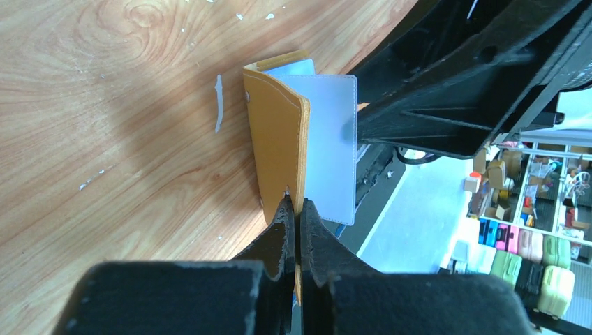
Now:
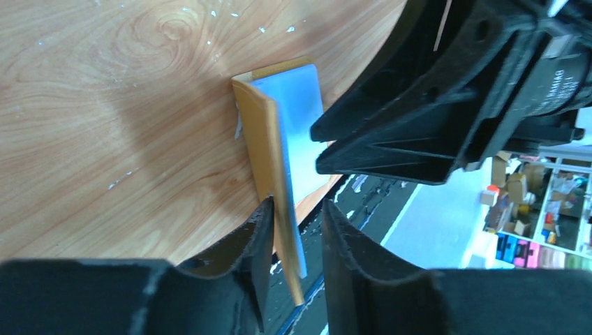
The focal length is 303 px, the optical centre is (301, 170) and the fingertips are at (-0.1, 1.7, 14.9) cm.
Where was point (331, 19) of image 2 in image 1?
[311, 5]
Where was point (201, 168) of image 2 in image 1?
[180, 164]
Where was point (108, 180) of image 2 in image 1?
[78, 180]
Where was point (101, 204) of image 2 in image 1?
[71, 207]
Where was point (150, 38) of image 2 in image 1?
[117, 24]
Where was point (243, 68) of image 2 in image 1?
[222, 58]
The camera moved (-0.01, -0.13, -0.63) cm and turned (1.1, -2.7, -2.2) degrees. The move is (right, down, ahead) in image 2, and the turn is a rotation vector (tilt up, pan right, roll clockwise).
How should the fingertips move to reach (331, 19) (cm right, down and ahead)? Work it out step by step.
Same point in image 1: (311, 5)
Lens distortion: small
Corrected for the turn = (311, 5) rotated by (-1.1, 2.7, 2.2) degrees = (331, 13)
Parallax in y = 13 - 19 = -6 px, too small to triangulate
Depth by eye ≈ 23.7 cm
Right of the camera ≈ 2.3 cm
Down from the camera ≈ -12.0 cm
Offset = (right, down, depth) - fingertips = (2.3, -12.0, 23.7) - (-0.1, 1.7, 14.9) = (2.4, -13.7, 8.8) cm
Is that point where the fingertips would close? no
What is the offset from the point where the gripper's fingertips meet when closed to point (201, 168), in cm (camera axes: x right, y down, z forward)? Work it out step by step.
Same point in image 1: (180, 164)
Lens distortion: small
Corrected for the turn = (180, 164) rotated by (-1.1, 2.7, 2.2) degrees = (196, 166)
Parallax in x = 196 - 201 = -5 px, too small to triangulate
Depth by eye ≈ 17.8 cm
Right of the camera = (x - centre x) × depth / focal length = (201 - 301) × 17.8 / 303 = -5.9 cm
Down from the camera = (y - centre y) × depth / focal length = (168 - 170) × 17.8 / 303 = -0.1 cm
Offset = (right, down, depth) - fingertips = (-5.9, -0.1, 17.8) - (-0.1, 1.7, 14.9) = (-5.8, -1.8, 2.9) cm
Is that point where the fingertips would close? no
